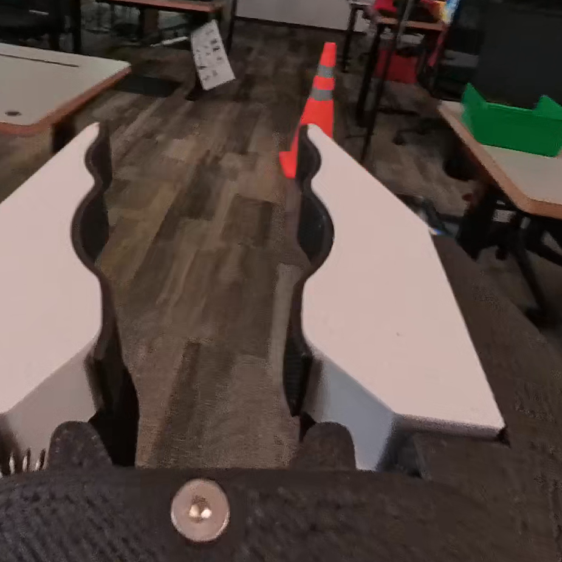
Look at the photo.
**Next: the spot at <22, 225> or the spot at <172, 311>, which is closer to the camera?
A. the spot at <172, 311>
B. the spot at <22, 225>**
B. the spot at <22, 225>

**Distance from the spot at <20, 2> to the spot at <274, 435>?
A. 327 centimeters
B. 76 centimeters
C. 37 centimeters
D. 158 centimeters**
A. 327 centimeters

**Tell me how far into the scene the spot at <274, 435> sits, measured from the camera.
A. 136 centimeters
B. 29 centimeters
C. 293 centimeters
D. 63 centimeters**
A. 136 centimeters

